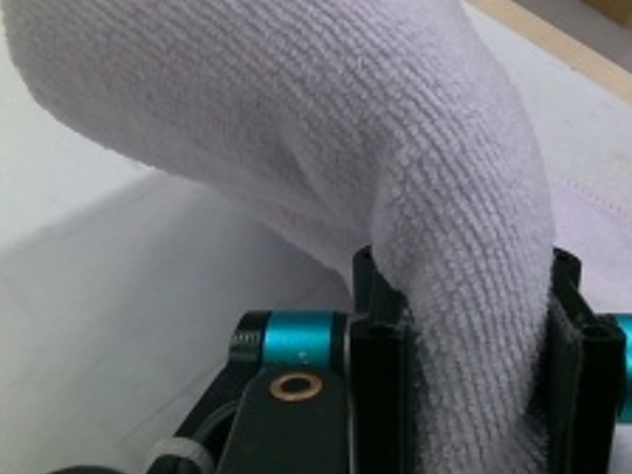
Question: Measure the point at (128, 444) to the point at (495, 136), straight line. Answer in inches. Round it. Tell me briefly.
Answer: Somewhere around 4 inches.

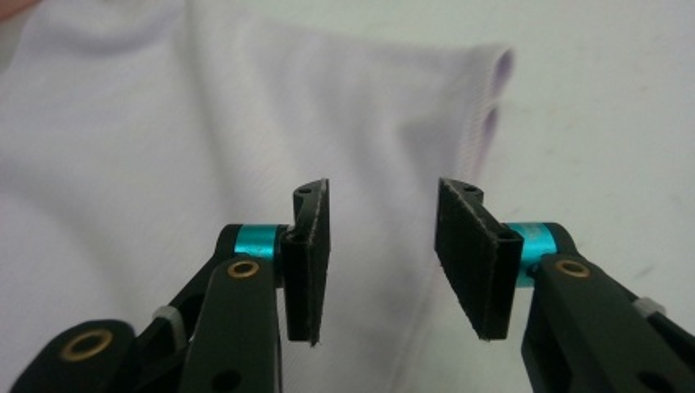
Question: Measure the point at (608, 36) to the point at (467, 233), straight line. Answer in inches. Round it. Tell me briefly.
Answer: Somewhere around 9 inches.

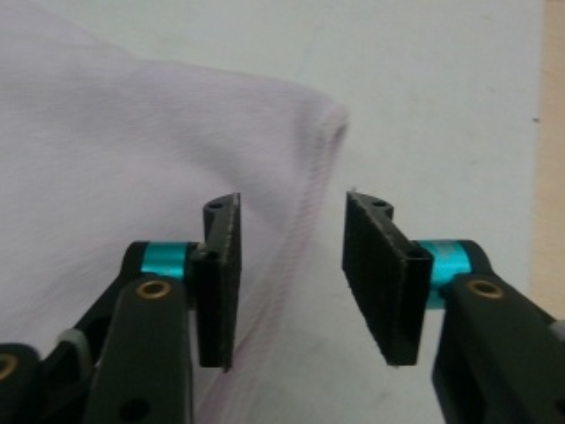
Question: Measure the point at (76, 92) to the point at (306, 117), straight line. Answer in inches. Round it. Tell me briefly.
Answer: Somewhere around 4 inches.

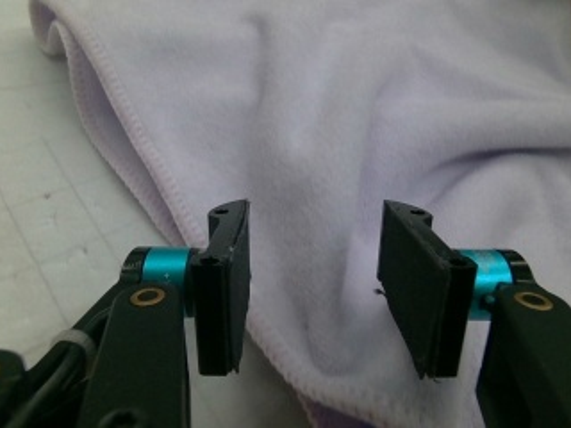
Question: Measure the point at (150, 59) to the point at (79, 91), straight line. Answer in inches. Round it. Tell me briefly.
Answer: Somewhere around 1 inch.

